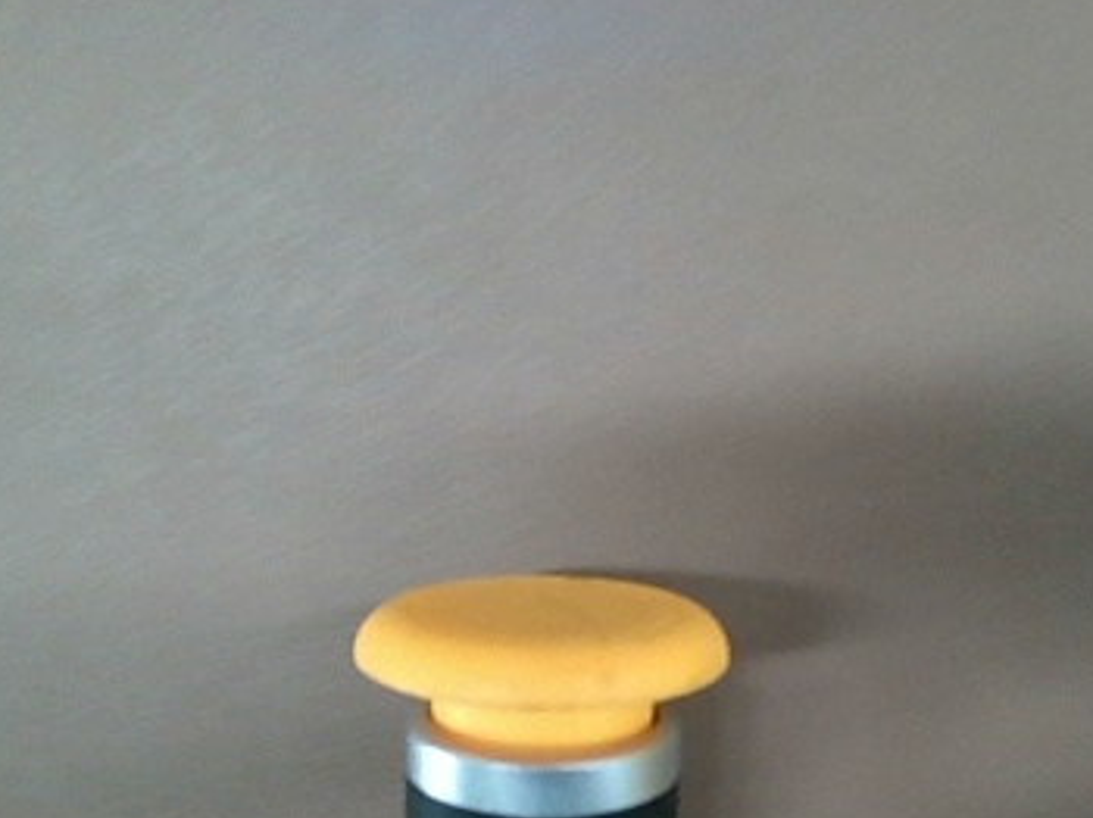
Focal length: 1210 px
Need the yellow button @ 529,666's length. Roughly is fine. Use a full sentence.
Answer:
Physically, the yellow button @ 529,666 is about 39mm in length.
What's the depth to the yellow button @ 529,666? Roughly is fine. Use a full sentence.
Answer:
The yellow button @ 529,666 appears at a camera distance of 123mm.
